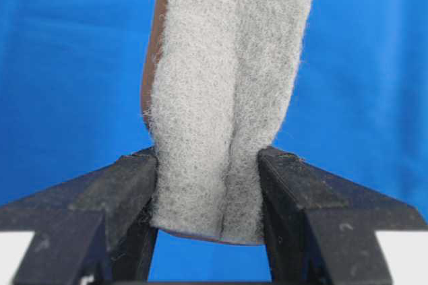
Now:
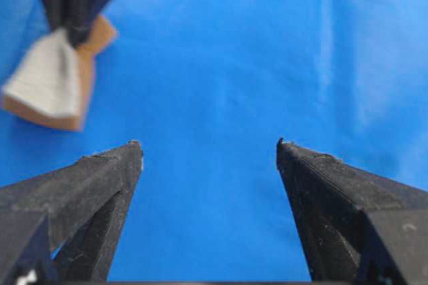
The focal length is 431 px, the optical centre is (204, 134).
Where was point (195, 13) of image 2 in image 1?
out of view
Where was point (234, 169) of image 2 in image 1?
hidden
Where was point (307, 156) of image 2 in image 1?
on the gripper
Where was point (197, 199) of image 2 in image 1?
hidden
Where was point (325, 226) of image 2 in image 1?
on the gripper
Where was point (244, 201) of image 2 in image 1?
hidden
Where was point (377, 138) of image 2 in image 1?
out of view
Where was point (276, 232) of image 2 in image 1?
hidden
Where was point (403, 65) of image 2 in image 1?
out of view
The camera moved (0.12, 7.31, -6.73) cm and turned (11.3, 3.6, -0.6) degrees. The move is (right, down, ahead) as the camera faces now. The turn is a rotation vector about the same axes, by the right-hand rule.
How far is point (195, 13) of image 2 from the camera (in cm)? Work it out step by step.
Match in image 1: out of view, so can't triangulate
Estimated depth ≈ 40.1 cm
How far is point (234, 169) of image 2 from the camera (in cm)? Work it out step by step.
Match in image 1: hidden, so can't triangulate
Estimated depth ≈ 34.2 cm
